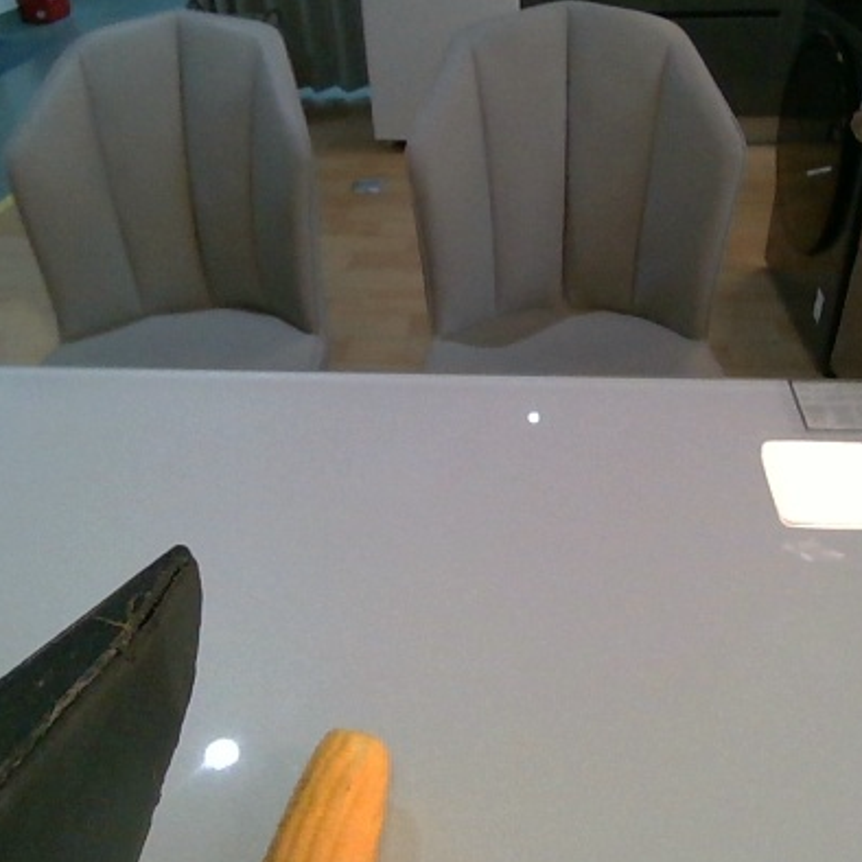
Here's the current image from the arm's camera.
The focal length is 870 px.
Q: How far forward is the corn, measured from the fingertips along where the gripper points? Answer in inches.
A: 6.2 inches.
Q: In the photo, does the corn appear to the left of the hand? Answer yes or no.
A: Yes.
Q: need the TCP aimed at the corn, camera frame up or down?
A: Down.
